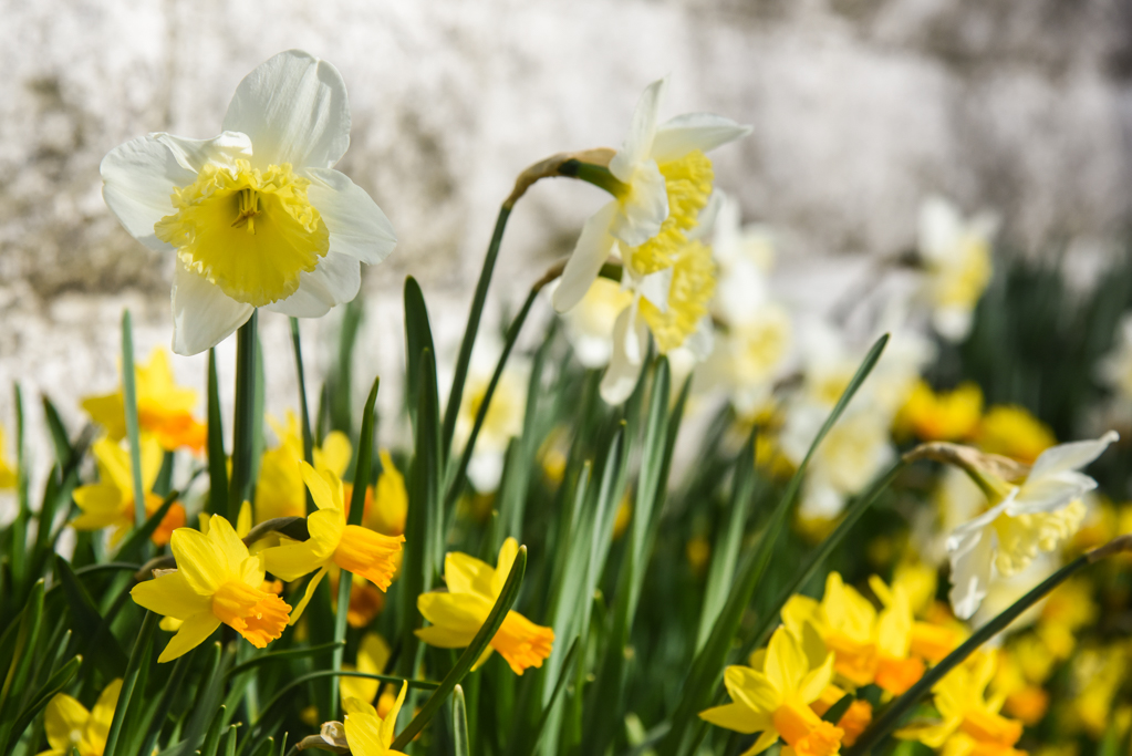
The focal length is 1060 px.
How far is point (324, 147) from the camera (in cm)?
32.4
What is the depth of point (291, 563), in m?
0.323
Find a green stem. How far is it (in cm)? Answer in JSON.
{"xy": [473, 331], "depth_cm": 39.9}
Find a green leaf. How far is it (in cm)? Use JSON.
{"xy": [215, 445], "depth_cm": 37.3}
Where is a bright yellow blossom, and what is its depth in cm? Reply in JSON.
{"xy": [333, 542], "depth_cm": 32.2}
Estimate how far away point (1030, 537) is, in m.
0.406
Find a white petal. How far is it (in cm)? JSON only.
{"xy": [292, 111], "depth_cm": 32.0}
